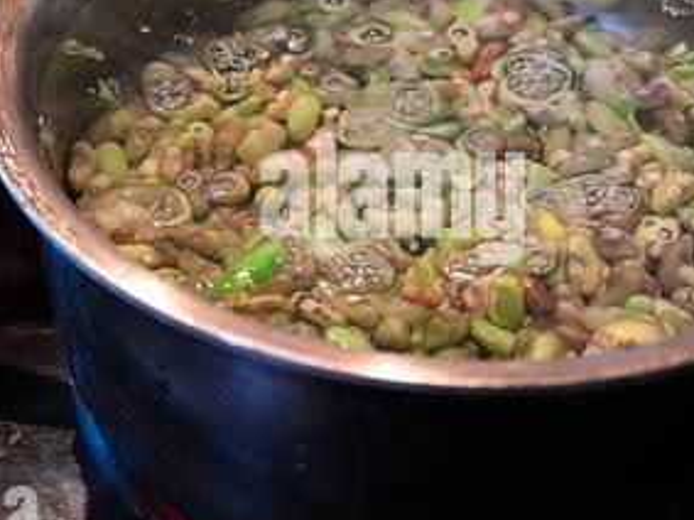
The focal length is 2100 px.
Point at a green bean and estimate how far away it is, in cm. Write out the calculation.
Pixel: (629, 334)
Edge pixels: (589, 342), (665, 327)
Size in the image = √((665 - 589)² + (342 - 327)²) = 77 px
Physical size ≈ 1.5 cm
Depth = focal length · physical size / size in the image = 2100 · 1.5 / 77 = 40.9 cm
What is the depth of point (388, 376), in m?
0.361
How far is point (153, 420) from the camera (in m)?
0.405
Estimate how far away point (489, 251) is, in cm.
42.5
